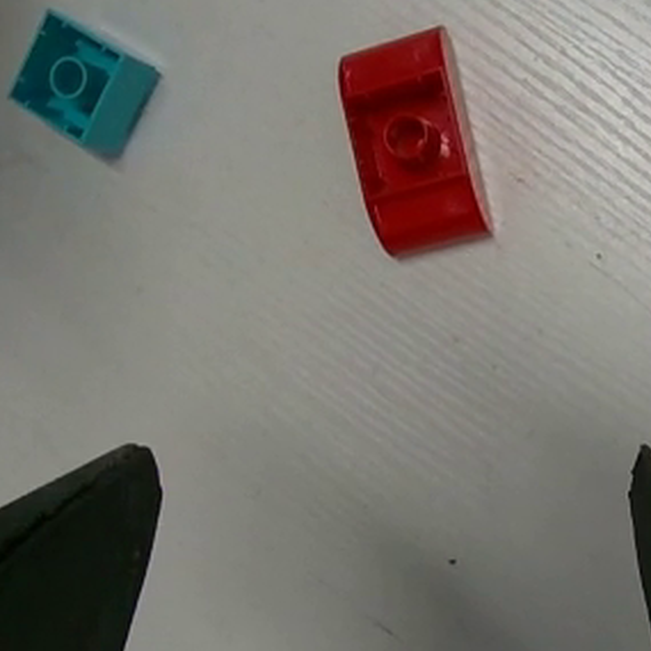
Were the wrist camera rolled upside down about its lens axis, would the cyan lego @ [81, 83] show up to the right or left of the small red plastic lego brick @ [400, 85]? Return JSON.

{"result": "right"}

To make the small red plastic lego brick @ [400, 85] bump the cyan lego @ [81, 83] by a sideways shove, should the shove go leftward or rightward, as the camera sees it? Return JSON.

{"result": "leftward"}

